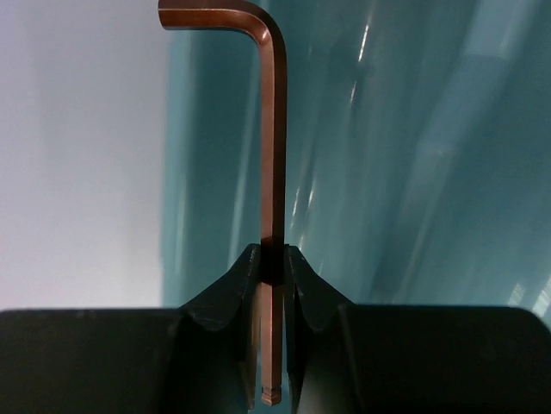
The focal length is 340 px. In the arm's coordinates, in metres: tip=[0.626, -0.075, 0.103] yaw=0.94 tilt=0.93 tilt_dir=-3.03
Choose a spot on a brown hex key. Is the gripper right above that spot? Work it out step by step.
Brown hex key: at (238, 15)
Where the gripper would land: (357, 219)
Error right in the picture ≈ 0.006 m (measured in the arm's xy plane; from this camera angle, the point appears left of the landing spot)
Error up in the picture ≈ 0.090 m
Picture right, in the arm's axes = (cos(yaw), sin(yaw)) = (cos(0.94), sin(0.94)) = (0.590, 0.808)
Picture up, in the arm's axes = (-sin(yaw), cos(yaw)) = (-0.808, 0.590)
Move = error right × picture right + error up × picture up = 0.006 × (0.590, 0.808) + 0.090 × (-0.808, 0.590) = (-0.069, 0.058) m
New position = tip + move = (0.626, -0.075) + (-0.069, 0.058) = (0.557, -0.017) m
Distance to move = √((-0.069)² + 0.058²) = 0.090 m
Lined up (within 0.02 m)? 0.090 ≥ 0.02, so no
